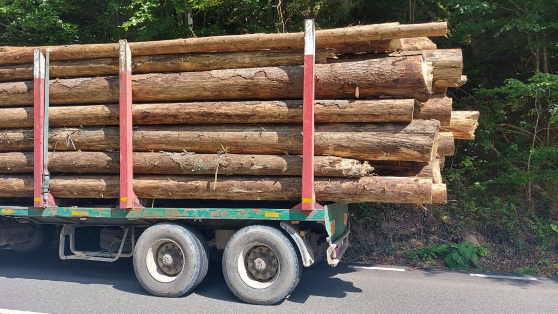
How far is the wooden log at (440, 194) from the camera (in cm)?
569.9
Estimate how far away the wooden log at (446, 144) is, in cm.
644.5
